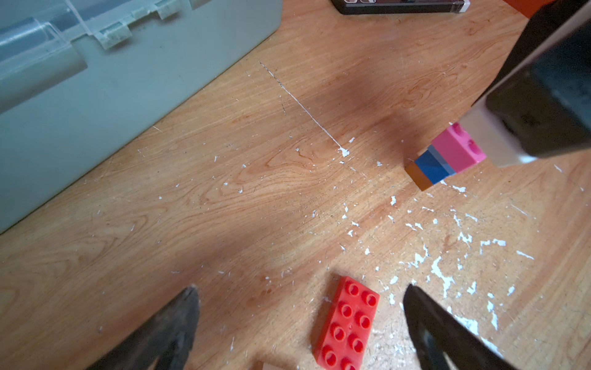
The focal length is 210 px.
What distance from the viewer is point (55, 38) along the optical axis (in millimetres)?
128

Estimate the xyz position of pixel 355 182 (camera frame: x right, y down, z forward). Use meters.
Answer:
(0.065, 0.004, 0.240)

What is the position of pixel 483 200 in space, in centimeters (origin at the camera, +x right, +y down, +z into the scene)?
(22.2, 2.4, 25.0)

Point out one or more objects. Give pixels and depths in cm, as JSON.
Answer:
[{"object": "flat red studded plastic brick", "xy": [347, 323], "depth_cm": 16.9}]

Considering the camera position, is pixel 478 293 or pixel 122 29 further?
pixel 478 293

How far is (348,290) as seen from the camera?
6.90 inches

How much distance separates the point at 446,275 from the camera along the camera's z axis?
21.0 cm

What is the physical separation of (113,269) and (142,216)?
0.05 m

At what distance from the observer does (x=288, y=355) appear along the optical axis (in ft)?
0.56

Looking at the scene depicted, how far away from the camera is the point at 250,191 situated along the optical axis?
0.22 m

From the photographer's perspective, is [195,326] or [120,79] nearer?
[195,326]

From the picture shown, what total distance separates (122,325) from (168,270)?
4.6 centimetres

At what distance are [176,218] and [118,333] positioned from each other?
9.0 cm

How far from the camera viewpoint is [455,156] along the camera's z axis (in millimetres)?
184

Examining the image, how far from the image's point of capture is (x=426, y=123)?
0.948ft

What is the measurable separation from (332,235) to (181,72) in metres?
0.23

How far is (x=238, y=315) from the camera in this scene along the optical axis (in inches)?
6.99

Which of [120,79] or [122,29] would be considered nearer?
[122,29]
